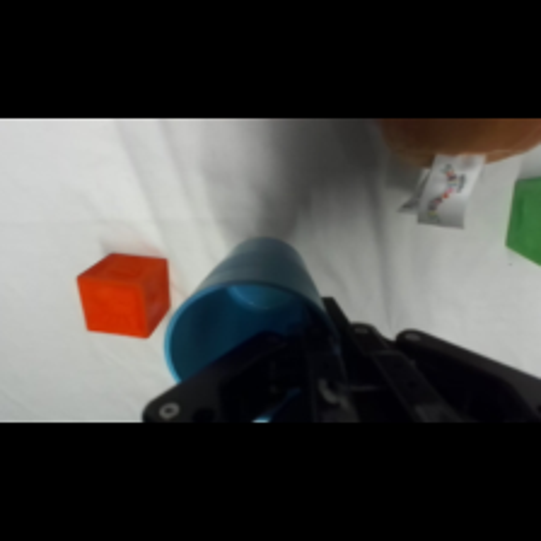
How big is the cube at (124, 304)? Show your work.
True size: about 7.3 cm
Edge pixels: (124, 254), (124, 334)
Size in pixels = 334 - 254 = 80 px
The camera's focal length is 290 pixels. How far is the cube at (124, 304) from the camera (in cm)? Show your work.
Distance = focal length * true size / size in pixels = 290 * 7.3 / 80 = 26.5 cm
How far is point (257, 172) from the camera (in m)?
0.238
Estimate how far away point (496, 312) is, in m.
0.271
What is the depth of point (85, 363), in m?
0.345
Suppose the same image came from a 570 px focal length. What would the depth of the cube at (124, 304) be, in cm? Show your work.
Distance = focal length * true size / size in pixels = 570 * 7.3 / 80 = 52.0 cm
